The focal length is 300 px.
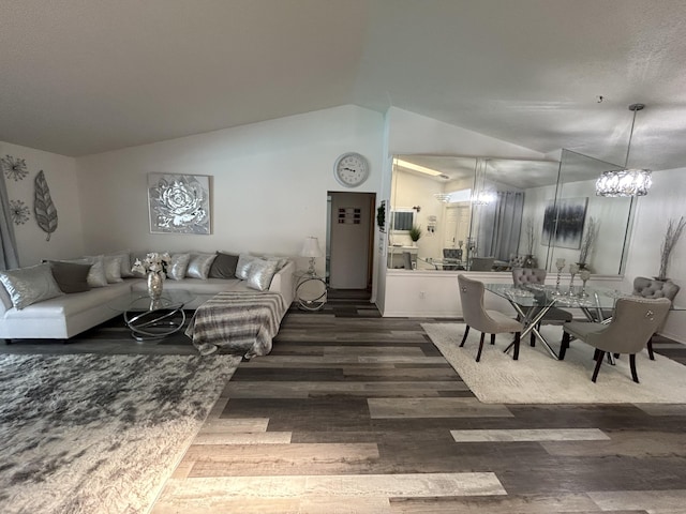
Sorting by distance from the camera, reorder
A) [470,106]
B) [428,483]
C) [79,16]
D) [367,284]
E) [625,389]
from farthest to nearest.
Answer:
[367,284] → [470,106] → [625,389] → [79,16] → [428,483]

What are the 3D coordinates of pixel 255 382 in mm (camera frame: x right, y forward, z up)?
(-810, 2777, -1168)

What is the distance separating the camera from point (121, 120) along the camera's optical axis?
396cm

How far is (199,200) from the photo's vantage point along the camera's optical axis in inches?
203

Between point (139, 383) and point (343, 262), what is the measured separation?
426 cm

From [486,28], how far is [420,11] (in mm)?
545

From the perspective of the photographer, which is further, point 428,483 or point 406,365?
point 406,365

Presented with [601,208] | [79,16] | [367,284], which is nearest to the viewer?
[79,16]

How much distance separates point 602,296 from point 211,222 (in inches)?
225

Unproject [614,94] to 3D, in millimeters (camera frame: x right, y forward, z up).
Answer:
(2569, 2832, 1536)

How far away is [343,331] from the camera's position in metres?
4.08

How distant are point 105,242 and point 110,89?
301cm

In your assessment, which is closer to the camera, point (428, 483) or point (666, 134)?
point (428, 483)

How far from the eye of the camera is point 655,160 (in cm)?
407

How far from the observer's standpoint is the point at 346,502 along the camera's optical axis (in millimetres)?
1639

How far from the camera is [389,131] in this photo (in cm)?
463

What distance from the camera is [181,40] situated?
2.64m

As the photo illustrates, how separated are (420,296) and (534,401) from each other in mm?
2241

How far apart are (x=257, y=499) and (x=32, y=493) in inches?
48.4

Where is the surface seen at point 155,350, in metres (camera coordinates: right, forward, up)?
(-2.07, 3.32, -1.04)

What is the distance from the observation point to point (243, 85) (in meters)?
3.69

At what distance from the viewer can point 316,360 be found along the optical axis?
3238 mm

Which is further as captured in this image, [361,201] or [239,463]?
[361,201]
